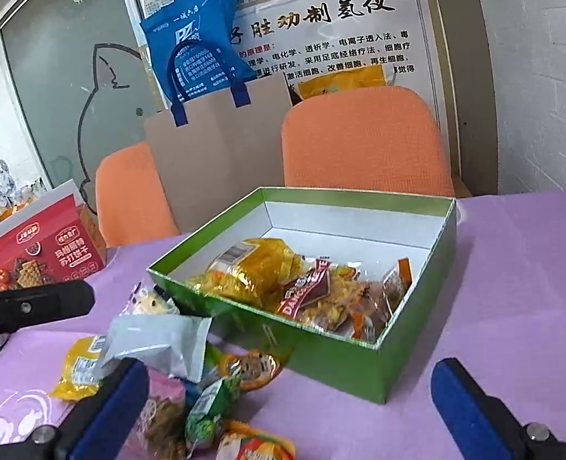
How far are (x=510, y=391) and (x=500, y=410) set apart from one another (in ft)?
0.588

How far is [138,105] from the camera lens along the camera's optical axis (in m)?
1.172

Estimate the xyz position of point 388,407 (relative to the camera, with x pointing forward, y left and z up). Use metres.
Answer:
(0.215, -0.078, -0.128)

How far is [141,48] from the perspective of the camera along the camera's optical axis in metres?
1.005

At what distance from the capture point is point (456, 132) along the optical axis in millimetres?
946

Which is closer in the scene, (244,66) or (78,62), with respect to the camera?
(244,66)

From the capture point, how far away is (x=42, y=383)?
0.323m

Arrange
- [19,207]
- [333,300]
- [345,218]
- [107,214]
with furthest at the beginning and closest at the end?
[19,207], [107,214], [345,218], [333,300]

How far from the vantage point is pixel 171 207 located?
963mm

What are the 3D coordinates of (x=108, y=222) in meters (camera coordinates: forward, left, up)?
(1.085, 0.614, 0.038)

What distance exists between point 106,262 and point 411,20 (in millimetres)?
1007

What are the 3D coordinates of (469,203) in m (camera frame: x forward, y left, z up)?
(0.432, -0.265, 0.044)

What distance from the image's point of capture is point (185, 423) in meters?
0.210

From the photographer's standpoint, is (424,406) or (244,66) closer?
(424,406)

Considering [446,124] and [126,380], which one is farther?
[446,124]

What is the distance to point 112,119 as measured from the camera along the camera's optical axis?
121.8 centimetres

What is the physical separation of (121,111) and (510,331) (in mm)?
1398

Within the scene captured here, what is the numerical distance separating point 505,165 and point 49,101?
6.043ft

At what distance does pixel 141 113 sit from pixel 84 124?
31.7 centimetres

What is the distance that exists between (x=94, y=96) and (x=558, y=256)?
59.88 inches

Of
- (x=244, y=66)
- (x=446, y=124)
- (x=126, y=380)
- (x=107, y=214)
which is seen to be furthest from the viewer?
(x=107, y=214)

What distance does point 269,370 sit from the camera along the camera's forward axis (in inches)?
10.66

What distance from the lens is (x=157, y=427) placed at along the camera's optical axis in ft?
0.673
